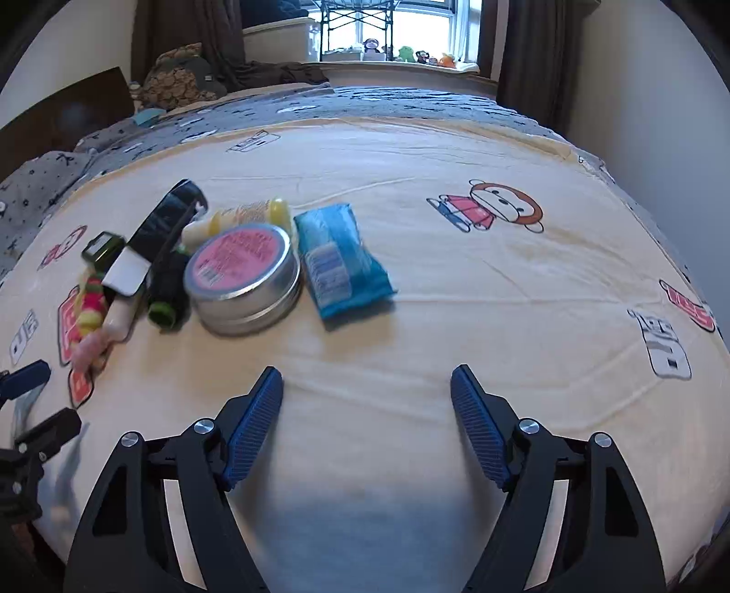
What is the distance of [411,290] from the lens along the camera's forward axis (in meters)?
0.158

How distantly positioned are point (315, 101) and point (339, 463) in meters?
0.736

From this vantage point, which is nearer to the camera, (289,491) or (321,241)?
(289,491)

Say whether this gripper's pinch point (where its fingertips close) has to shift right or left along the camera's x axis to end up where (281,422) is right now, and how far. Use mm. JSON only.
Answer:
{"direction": "left", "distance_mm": 36}

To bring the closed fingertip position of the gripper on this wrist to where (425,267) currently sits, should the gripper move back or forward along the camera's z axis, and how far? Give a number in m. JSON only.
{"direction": "forward", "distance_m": 0.041}

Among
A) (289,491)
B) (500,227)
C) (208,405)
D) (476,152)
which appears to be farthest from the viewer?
(476,152)

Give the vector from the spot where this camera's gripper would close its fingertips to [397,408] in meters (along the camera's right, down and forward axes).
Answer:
(0.013, 0.009, -0.017)

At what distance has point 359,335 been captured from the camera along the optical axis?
138 mm

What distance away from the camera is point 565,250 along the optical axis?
0.189 meters

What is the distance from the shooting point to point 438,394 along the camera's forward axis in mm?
116

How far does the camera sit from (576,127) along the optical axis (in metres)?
1.021

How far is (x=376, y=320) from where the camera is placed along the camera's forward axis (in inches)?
5.65

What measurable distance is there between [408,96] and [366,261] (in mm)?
874

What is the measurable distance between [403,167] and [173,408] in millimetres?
291

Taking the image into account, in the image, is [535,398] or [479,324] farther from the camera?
[479,324]

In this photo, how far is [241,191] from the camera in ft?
0.814

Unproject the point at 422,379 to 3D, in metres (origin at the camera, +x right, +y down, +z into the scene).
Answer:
(0.026, 0.036, 0.122)

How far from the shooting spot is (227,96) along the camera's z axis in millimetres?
1025

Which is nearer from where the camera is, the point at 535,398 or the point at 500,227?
the point at 535,398

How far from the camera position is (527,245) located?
190 mm

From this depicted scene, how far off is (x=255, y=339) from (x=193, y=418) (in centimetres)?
5.3

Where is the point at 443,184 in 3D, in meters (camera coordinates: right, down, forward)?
(0.077, -0.113, 0.251)

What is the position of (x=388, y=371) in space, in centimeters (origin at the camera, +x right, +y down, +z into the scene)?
(1.1, 3.3, 12.4)

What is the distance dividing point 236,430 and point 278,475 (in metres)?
0.035

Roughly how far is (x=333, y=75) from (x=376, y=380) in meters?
1.620

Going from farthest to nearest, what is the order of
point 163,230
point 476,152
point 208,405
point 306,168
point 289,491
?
1. point 476,152
2. point 306,168
3. point 163,230
4. point 208,405
5. point 289,491

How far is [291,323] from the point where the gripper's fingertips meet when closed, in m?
0.048
